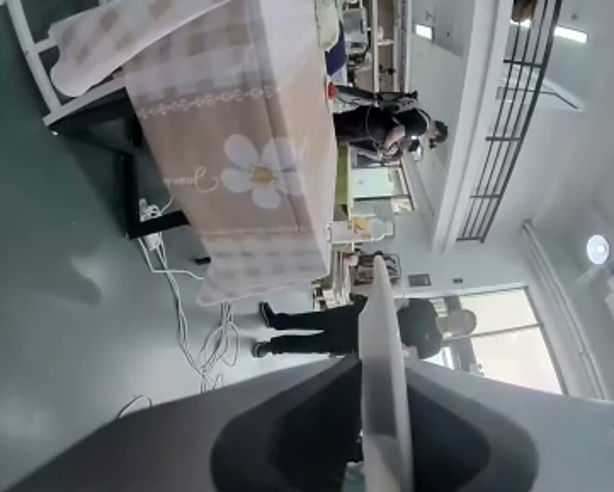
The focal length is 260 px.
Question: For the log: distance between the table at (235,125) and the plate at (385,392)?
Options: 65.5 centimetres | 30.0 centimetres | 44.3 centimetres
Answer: 44.3 centimetres

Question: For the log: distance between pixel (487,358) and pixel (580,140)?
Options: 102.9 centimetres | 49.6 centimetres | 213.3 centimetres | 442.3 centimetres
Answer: 442.3 centimetres

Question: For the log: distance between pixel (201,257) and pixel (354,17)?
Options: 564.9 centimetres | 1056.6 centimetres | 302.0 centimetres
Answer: 302.0 centimetres

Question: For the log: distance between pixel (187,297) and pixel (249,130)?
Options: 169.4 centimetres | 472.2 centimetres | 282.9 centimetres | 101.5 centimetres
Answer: 101.5 centimetres

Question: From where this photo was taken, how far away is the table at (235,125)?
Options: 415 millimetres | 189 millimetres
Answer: 415 millimetres

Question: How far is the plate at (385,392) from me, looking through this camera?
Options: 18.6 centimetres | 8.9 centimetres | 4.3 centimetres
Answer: 8.9 centimetres

